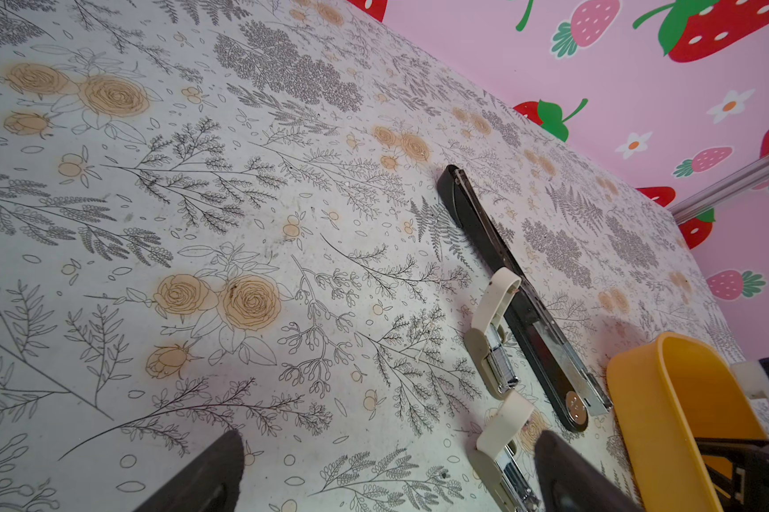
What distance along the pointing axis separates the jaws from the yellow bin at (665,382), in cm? About 15 cm.
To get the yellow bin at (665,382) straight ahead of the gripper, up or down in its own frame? Down.
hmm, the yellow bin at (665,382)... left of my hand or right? Right.
